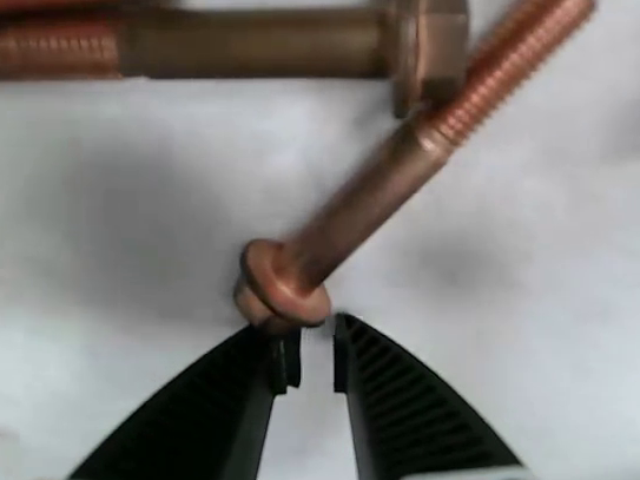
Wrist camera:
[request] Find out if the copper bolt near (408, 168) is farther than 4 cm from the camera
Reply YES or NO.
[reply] YES
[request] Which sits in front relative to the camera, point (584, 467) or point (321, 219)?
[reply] point (321, 219)
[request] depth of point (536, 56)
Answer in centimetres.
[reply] 8.1 cm
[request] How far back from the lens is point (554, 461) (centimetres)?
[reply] 15.4 cm
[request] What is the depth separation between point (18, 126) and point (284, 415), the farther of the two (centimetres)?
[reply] 4.7 cm
